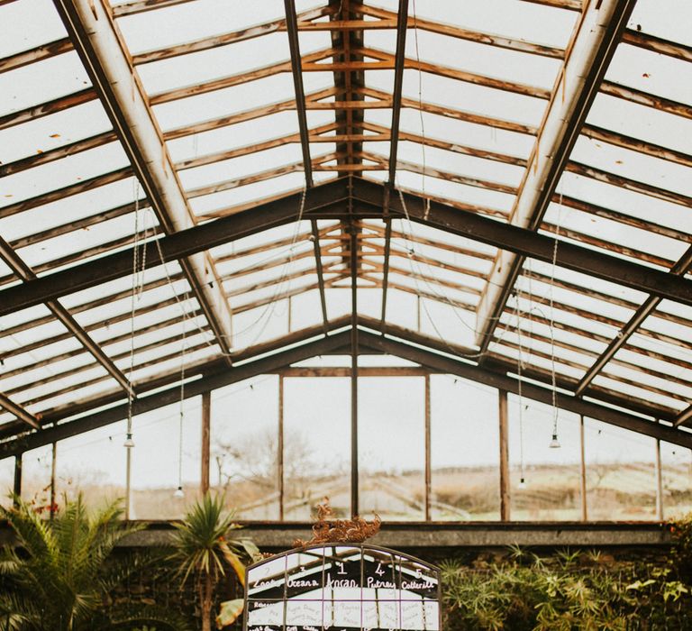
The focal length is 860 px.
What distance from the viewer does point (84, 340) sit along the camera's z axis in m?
9.48

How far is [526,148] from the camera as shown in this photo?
753 cm

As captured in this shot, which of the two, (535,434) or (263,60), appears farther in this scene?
(535,434)

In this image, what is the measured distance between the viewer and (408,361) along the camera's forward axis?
11859 millimetres

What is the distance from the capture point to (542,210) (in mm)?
7836

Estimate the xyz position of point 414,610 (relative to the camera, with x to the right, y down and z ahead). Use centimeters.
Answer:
(50, 216, 630)

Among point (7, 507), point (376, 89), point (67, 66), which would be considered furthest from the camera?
point (7, 507)

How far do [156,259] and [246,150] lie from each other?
4.82 ft

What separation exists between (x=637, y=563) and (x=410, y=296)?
4433mm

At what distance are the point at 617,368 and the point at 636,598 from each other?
9.13ft

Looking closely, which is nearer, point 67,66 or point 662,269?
point 67,66

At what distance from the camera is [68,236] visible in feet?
25.5

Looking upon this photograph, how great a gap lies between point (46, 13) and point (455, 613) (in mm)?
8192

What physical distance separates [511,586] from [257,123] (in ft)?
21.0

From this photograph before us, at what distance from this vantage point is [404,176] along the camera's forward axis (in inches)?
335

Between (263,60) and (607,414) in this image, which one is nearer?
(263,60)

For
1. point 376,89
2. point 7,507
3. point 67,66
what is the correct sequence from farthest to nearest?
point 7,507
point 376,89
point 67,66

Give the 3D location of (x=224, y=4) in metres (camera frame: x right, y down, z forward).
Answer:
(-0.86, -2.20, 6.11)

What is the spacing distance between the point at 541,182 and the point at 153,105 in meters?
3.34

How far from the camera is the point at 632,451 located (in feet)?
37.1

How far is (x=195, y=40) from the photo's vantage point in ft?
20.8

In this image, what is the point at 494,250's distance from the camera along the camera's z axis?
369 inches

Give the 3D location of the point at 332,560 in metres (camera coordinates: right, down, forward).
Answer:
(-0.10, 1.83, 6.45)
